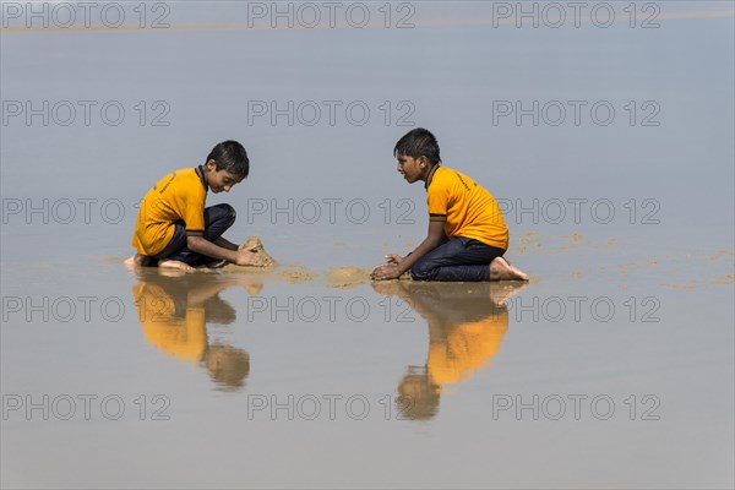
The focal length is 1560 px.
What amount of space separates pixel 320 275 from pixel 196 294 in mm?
989

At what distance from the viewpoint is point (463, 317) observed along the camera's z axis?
911 cm

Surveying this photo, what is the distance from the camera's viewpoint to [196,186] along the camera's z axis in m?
10.3

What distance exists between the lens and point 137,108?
58.0ft

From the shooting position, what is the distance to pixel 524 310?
9.34 meters

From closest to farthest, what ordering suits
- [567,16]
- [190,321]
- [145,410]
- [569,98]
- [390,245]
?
[145,410] < [190,321] < [390,245] < [569,98] < [567,16]

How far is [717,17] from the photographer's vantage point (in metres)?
27.9

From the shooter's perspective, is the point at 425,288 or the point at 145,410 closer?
the point at 145,410

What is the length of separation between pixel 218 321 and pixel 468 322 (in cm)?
143

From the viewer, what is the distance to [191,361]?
792 cm

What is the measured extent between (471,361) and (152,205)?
327cm

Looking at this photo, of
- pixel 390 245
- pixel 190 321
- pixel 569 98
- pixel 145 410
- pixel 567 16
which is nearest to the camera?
pixel 145 410

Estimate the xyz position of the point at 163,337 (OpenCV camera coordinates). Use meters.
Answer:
(-1.11, 0.50, 8.52)

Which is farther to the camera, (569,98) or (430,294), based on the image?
(569,98)

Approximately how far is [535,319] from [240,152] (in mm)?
2426

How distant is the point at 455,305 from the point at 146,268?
91.5 inches

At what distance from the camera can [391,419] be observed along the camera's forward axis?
22.8 feet

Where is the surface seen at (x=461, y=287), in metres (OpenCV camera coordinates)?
(0.60, 0.27, 10.06)

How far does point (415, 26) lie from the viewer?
88.0 ft

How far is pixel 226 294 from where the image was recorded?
977 centimetres

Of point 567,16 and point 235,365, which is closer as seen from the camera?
point 235,365

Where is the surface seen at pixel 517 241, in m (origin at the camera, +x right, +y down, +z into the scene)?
(1.12, -0.02, 11.60)

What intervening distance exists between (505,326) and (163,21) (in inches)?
791
